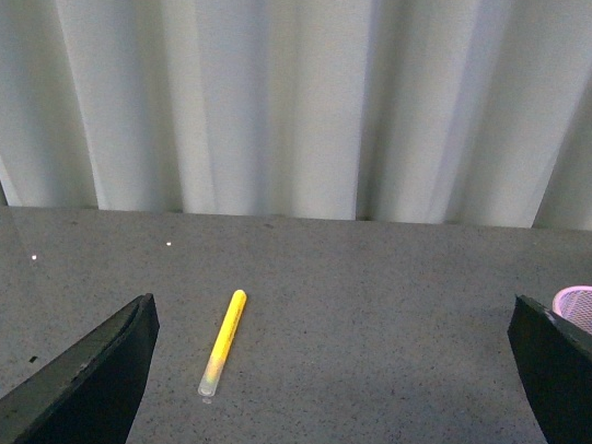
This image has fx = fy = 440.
Q: Quick one: depth of pixel (x=131, y=186)?
A: 648 millimetres
Q: How much distance lies between pixel (x=107, y=79) and pixel (x=224, y=172), point to point?
A: 193 millimetres
Q: How far away does pixel (x=107, y=79) sit from the point where this was shot?
A: 556 millimetres
